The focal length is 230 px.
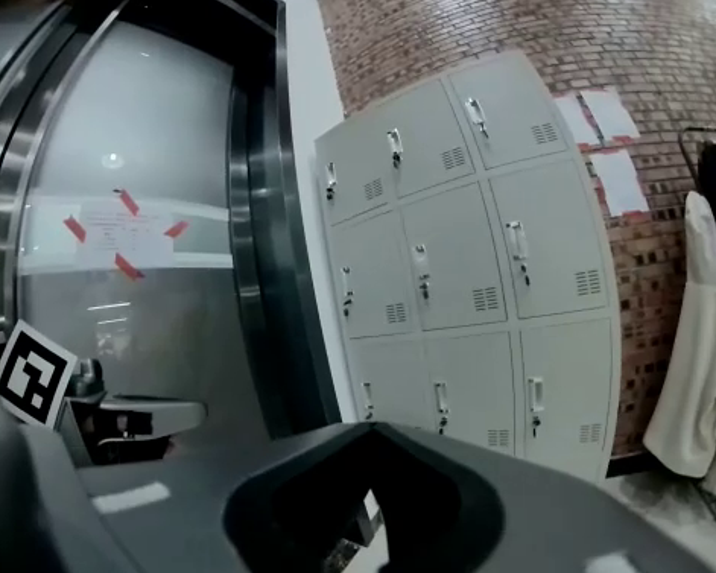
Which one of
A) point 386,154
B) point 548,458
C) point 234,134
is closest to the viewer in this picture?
point 548,458

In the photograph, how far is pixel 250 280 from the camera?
2.723ft

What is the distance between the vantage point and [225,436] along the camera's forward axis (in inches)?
24.34

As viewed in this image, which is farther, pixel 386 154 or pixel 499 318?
pixel 386 154

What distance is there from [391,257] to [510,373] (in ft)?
1.69

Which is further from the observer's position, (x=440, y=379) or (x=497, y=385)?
(x=440, y=379)

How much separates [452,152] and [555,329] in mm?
606

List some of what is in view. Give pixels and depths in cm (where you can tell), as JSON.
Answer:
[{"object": "red-brown brick wall", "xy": [622, 17]}, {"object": "grey nine-door metal locker bank", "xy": [479, 266], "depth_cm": 60.3}]

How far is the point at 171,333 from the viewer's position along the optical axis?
1.932 ft

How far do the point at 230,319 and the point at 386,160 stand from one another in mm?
776

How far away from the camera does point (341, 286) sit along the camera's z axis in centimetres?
86.1

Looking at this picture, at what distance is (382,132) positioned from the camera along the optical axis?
2.524ft

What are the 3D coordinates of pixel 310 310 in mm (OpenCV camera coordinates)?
(-159, 81, 766)

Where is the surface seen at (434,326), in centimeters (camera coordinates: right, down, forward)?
(23.4, 12.0, 67.3)

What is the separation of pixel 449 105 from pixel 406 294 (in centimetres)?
65.8

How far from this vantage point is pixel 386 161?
0.76 metres

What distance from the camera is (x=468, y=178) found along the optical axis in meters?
0.62

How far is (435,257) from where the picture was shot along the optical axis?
67.3 centimetres
